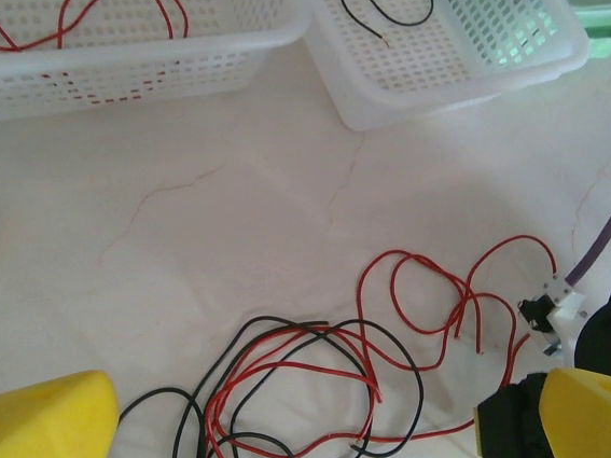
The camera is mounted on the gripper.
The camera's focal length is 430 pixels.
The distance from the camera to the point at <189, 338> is 12.7 inches.
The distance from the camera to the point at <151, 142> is 14.5 inches.
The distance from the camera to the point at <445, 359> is 14.3 inches.
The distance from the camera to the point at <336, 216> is 15.2 inches.
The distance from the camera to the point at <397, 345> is 14.0 inches.
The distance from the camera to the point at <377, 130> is 16.9 inches.
